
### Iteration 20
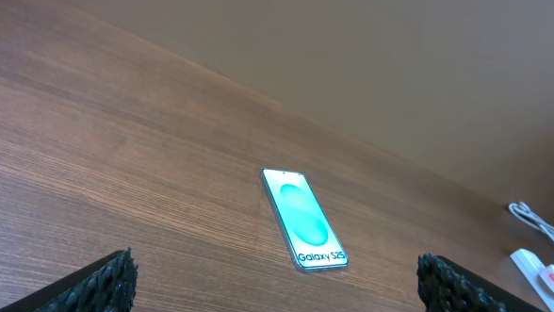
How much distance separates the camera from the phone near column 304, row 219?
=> It's about 14.3 inches away.

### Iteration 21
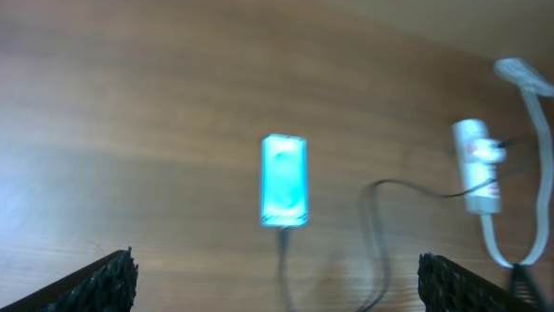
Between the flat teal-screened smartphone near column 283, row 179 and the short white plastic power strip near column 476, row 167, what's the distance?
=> Estimated: 16.8 inches.
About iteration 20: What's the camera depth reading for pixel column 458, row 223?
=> It's about 22.7 inches away.
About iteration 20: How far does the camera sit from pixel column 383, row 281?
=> It's about 14.0 inches away.
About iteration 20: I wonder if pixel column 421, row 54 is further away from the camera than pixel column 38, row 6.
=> yes
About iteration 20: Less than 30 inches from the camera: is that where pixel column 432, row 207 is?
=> yes
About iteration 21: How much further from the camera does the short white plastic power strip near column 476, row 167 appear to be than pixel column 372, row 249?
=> That's about 4.4 inches.
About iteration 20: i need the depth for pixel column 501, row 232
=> I'd say 25.6 inches.
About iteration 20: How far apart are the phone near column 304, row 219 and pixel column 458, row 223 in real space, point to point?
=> They're about 15.2 inches apart.
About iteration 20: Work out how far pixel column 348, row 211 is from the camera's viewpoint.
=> Around 17.1 inches.
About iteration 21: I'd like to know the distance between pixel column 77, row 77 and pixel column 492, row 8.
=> Close to 31.6 inches.
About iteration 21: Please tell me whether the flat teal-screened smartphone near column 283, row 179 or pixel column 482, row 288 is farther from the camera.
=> Looks like the flat teal-screened smartphone near column 283, row 179.
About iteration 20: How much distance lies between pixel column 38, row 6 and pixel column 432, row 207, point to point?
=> approx 29.4 inches
